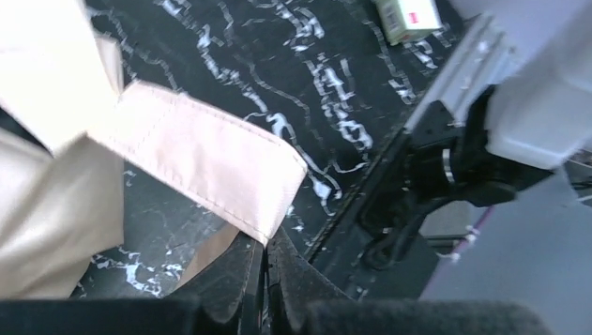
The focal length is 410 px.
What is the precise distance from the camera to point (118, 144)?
0.461 ft

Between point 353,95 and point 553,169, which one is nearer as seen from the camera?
point 553,169

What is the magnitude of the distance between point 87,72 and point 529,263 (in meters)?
0.582

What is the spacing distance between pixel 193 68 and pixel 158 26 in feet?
0.147

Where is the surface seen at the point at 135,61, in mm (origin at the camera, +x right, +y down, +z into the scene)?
(-130, -86, 322)

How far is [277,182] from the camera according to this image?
4.83 inches

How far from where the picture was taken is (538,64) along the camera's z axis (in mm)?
279

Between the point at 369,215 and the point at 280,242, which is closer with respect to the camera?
the point at 280,242

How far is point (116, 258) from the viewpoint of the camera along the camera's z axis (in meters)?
0.287

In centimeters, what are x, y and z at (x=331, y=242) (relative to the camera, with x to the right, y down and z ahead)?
(3.4, 7.2, 39.1)

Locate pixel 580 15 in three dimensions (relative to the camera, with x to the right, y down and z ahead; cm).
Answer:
(16.5, -8.8, 24.7)

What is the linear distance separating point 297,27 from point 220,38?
0.089 m

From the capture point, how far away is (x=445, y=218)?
1.573 ft

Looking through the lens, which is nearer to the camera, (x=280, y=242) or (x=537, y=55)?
(x=280, y=242)

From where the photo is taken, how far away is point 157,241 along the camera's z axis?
0.305 metres

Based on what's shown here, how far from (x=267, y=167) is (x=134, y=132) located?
0.053m

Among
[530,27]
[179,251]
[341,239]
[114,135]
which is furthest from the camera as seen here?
[530,27]

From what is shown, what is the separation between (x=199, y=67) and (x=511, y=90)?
24.8 centimetres

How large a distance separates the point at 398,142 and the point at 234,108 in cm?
19.8

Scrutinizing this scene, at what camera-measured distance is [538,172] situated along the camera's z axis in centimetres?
33.0

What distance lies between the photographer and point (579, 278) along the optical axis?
1.996ft

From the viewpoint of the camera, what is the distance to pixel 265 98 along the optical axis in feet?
1.249

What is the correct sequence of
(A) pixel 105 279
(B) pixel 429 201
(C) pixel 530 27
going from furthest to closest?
(C) pixel 530 27
(B) pixel 429 201
(A) pixel 105 279
